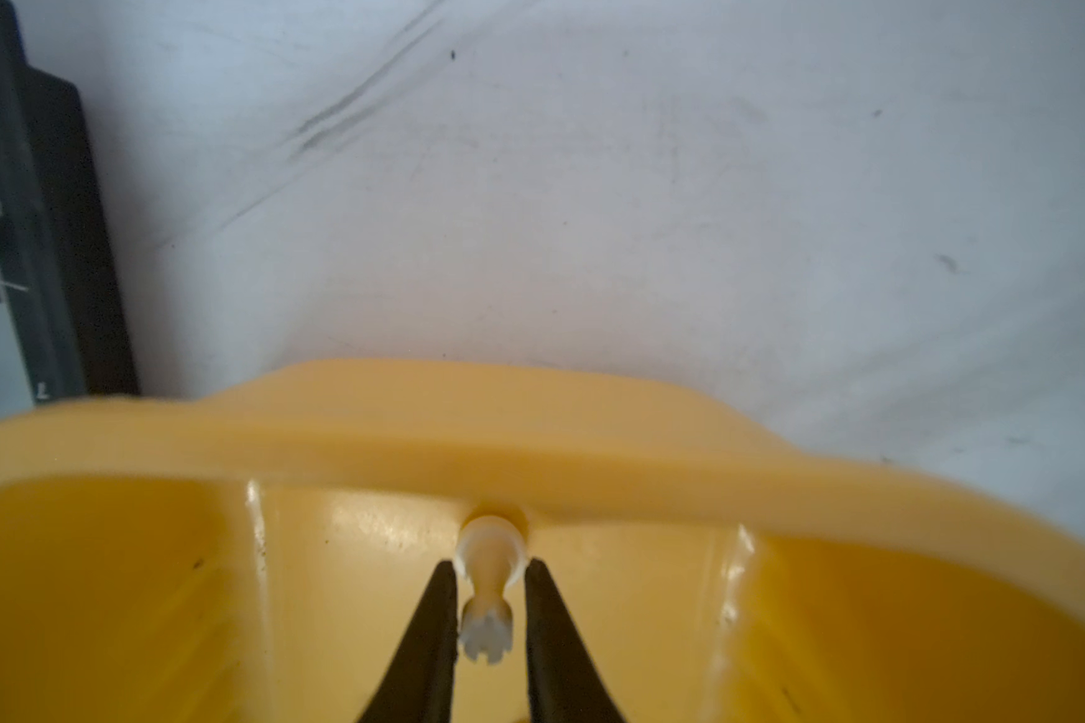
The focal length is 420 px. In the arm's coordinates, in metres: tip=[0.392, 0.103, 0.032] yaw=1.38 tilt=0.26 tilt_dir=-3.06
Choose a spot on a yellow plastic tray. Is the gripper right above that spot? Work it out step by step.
Yellow plastic tray: at (168, 566)
Spot straight below the gripper: (482, 585)
Offset right in the image ≈ -0.072 m
Offset up in the image ≈ 0.002 m
Image right, in the arm's axes = (cos(yaw), sin(yaw)) = (cos(1.38), sin(1.38)) = (0.190, 0.982)
Image up, in the arm's axes = (-sin(yaw), cos(yaw)) = (-0.982, 0.190)
Move = offset right · image right + offset up · image up = -0.072 · (0.190, 0.982) + 0.002 · (-0.982, 0.190) = (-0.016, -0.070) m
Goal = tip + move = (0.392, 0.103) + (-0.016, -0.070) = (0.376, 0.033) m
Distance to move = √((-0.016)² + (-0.070)²) = 0.072 m
Lined up (within 0.02 m)? 0.072 ≥ 0.02, so no
